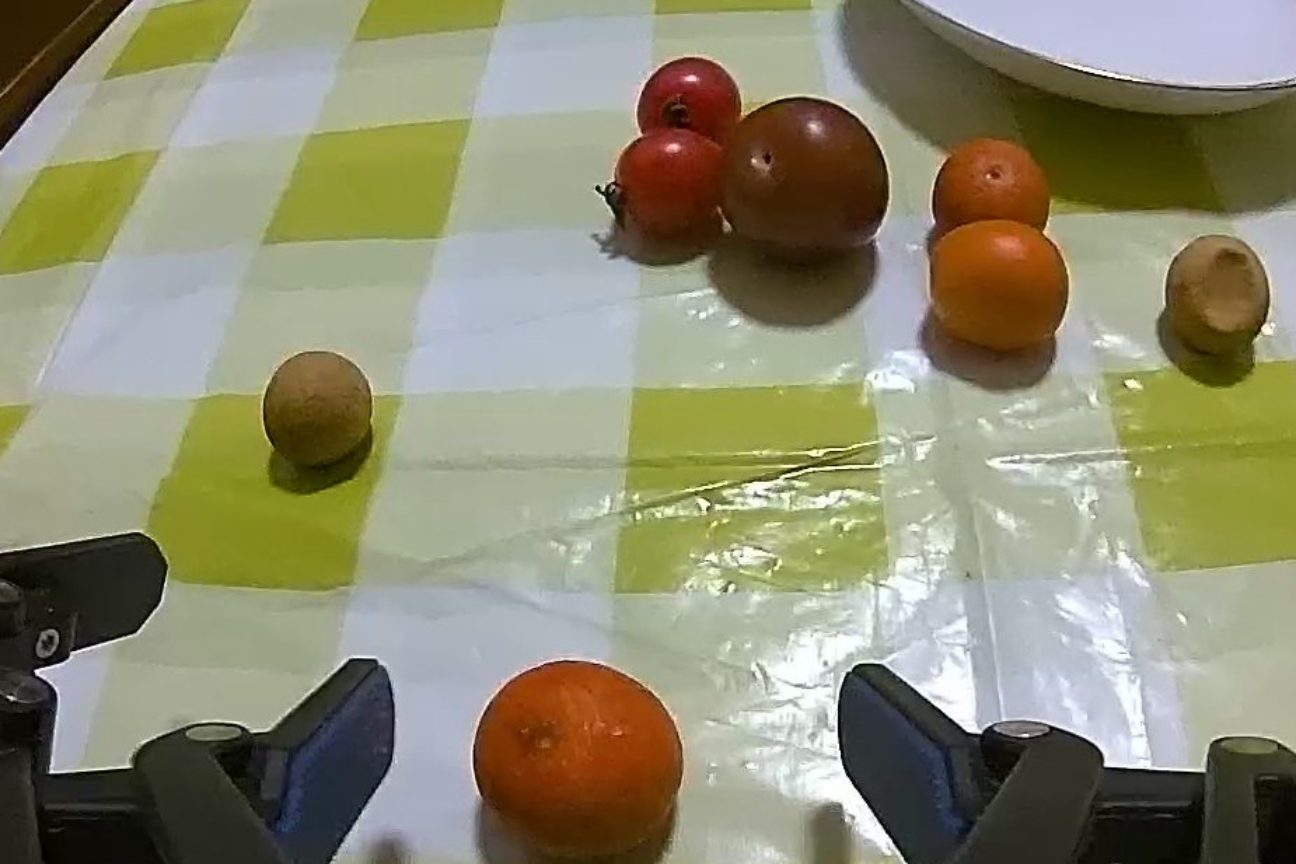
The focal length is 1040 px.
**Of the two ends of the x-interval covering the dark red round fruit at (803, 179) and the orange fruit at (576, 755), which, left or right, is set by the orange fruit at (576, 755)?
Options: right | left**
left

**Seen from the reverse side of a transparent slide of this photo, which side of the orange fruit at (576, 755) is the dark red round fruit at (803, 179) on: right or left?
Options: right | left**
left

